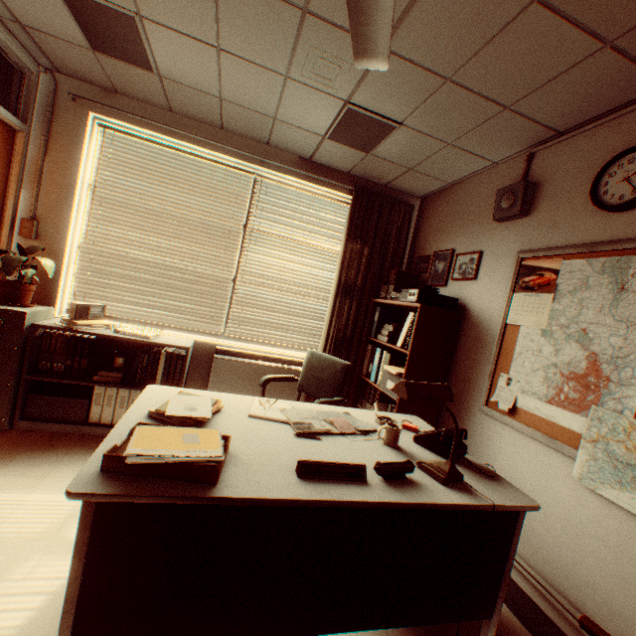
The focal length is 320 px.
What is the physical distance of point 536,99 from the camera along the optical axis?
7.43 feet

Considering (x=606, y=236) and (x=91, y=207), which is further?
(x=91, y=207)

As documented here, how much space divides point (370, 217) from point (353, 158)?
76 cm

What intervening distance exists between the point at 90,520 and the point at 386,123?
3374 millimetres

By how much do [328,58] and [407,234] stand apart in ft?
8.14

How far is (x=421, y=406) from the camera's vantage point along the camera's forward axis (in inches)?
127

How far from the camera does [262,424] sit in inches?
77.1

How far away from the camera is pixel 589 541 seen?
1909mm

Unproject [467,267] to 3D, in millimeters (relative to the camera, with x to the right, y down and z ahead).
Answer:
(1562, -524, 3320)

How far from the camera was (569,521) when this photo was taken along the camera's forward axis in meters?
2.03

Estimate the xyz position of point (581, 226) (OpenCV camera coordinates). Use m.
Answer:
(1.91, -0.67, 2.30)

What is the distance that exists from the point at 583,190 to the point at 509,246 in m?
0.66

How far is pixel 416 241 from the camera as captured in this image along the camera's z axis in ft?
14.4

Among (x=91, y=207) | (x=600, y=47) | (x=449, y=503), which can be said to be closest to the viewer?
(x=449, y=503)

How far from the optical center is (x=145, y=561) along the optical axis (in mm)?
1242

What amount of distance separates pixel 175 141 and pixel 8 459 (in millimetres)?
3493

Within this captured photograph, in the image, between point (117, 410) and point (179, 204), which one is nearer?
point (117, 410)

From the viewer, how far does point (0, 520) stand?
6.75 feet

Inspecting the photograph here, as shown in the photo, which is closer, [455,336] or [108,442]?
[108,442]

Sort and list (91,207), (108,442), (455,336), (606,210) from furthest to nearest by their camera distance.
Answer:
(91,207) > (455,336) > (606,210) > (108,442)

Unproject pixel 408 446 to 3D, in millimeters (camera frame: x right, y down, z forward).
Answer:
(602, 852, 2105)

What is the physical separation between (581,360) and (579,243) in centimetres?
84

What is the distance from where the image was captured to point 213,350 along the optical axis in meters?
3.97
